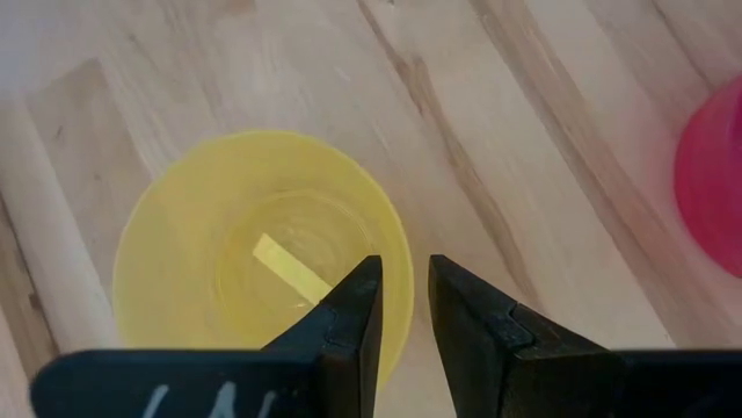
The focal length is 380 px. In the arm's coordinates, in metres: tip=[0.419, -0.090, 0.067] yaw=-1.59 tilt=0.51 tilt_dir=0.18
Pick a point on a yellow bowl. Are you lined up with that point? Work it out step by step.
Yellow bowl: at (261, 279)
Where the gripper would land: (412, 275)
Error right in the image ≈ -0.075 m
Error up in the image ≈ -0.002 m
Image right, in the arm's axes = (cos(yaw), sin(yaw)) = (cos(-1.59), sin(-1.59)) = (-0.019, -1.000)
Image up, in the arm's axes = (-sin(yaw), cos(yaw)) = (1.000, -0.019)
Move = error right × image right + error up × image up = -0.075 × (-0.019, -1.000) + (-0.002) × (1.000, -0.019) = (-0.001, 0.075) m
Goal = tip + move = (0.419, -0.090) + (-0.001, 0.075) = (0.418, -0.015) m
Distance to move = √((-0.001)² + 0.075²) = 0.075 m
Lined up (within 0.02 m)? 0.075 ≥ 0.02, so no
